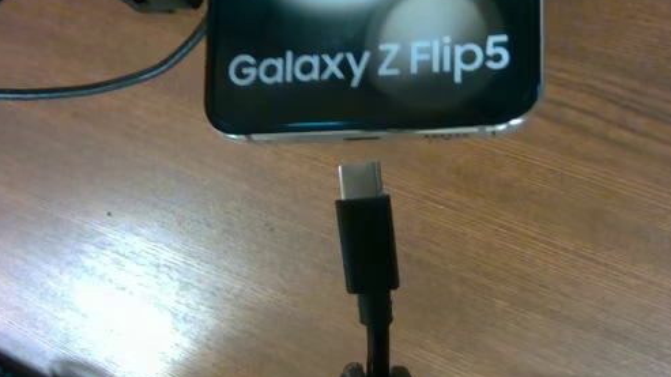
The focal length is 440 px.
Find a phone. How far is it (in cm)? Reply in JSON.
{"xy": [351, 60], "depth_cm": 9.0}
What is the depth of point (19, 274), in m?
0.38
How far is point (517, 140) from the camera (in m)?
0.28
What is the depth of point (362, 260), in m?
0.09
